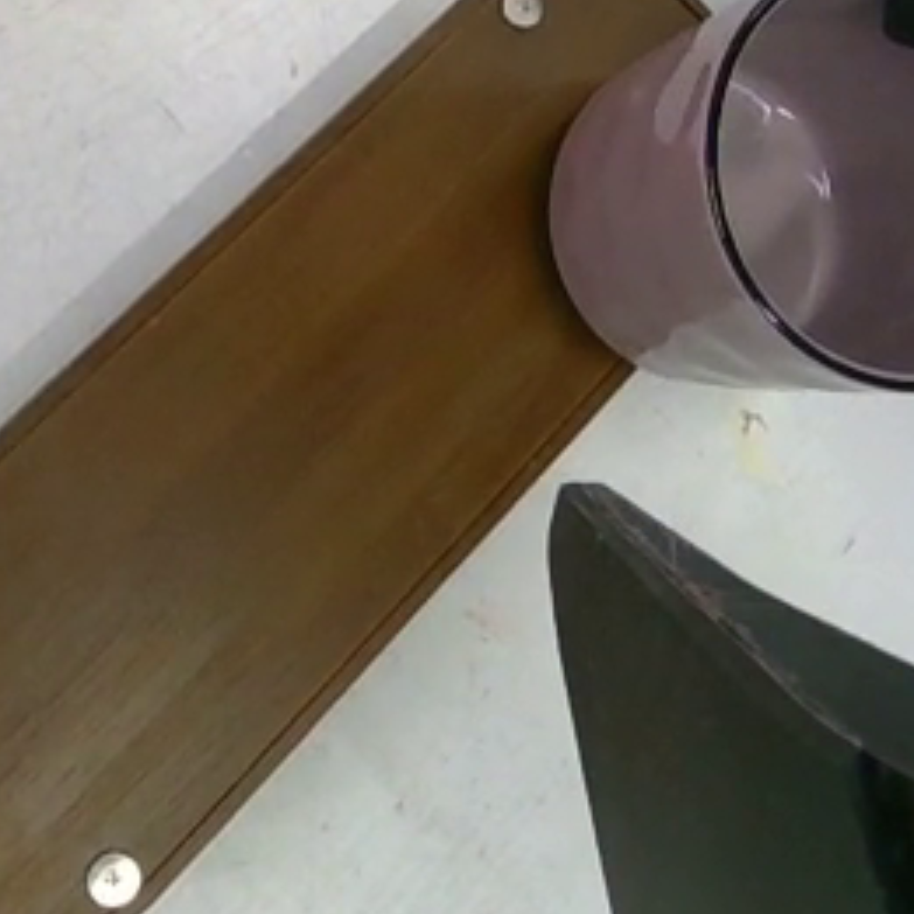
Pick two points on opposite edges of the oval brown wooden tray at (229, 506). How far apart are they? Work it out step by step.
Physical size ~ 9.8 cm
Edges: (118, 323), (422, 598)
Apparent size = sqrt((422 - 118)**2 + (598 - 323)**2) = 410 px
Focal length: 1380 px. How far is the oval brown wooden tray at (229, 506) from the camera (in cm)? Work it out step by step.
Distance from the camera = focal length * physical size / apparent size = 1380 * 9.8 / 410 = 33.0 cm
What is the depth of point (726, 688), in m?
0.089
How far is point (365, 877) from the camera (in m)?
0.351
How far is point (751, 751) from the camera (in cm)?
8.4
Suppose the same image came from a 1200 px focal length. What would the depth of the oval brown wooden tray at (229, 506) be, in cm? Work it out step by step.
Distance from the camera = focal length * physical size / apparent size = 1200 * 9.8 / 410 = 28.7 cm
